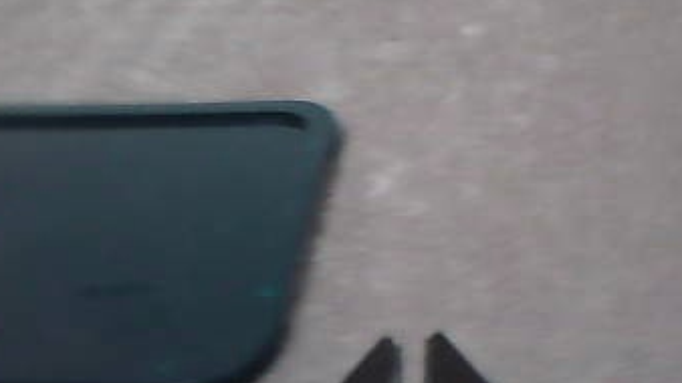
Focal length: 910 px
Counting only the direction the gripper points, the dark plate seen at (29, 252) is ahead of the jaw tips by 19 centimeters.
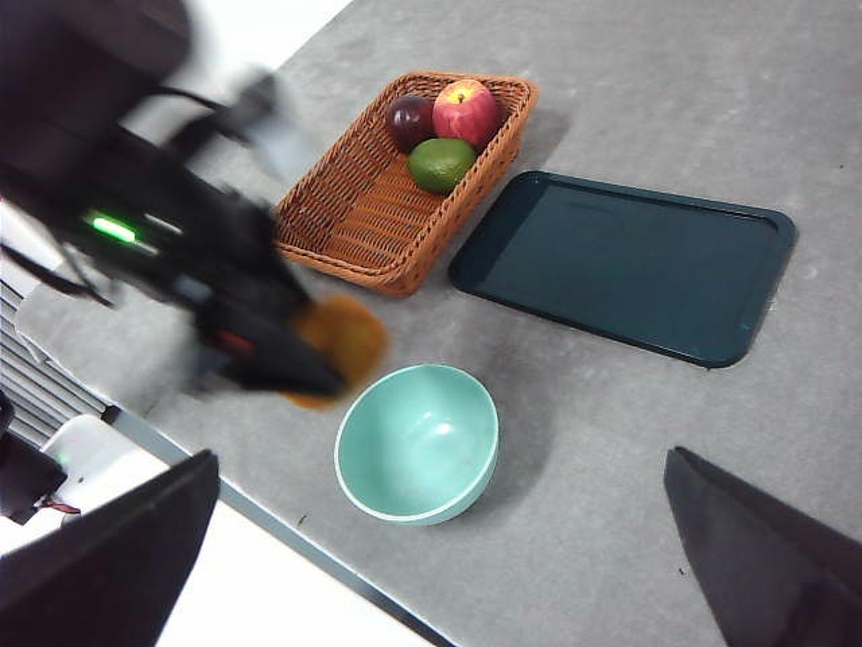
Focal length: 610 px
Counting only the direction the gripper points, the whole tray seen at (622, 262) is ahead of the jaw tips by 41 centimeters.
